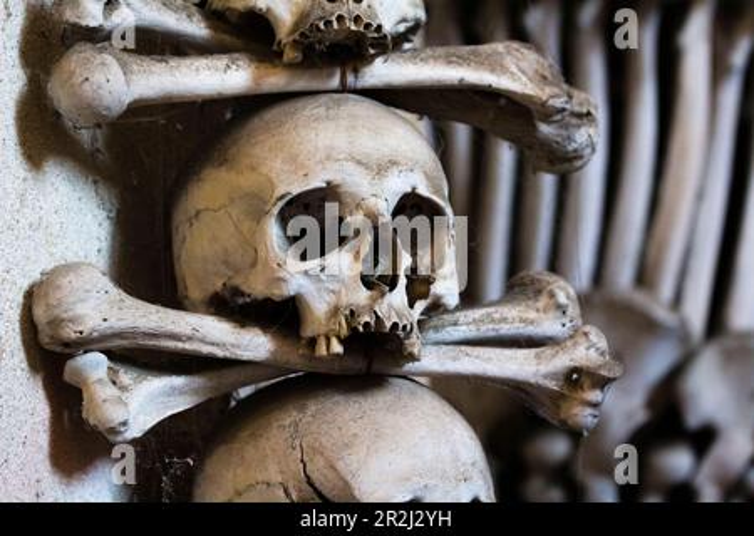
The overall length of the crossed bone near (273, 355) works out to 0.32m.
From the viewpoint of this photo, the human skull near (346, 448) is 1.26m away.
